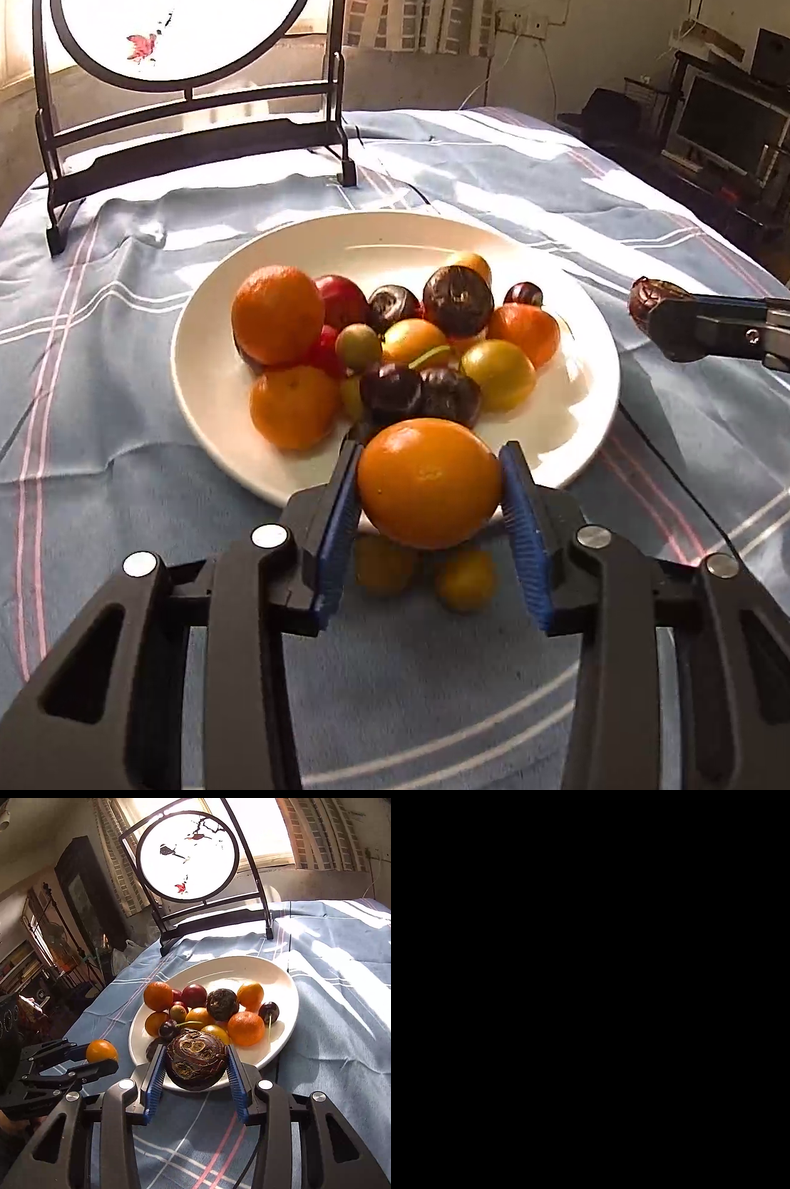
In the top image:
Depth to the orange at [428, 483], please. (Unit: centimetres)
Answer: 10 cm from the camera.
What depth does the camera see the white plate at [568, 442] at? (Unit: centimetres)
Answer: I'd say 21 cm.
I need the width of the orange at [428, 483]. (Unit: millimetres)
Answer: 37 mm or so.
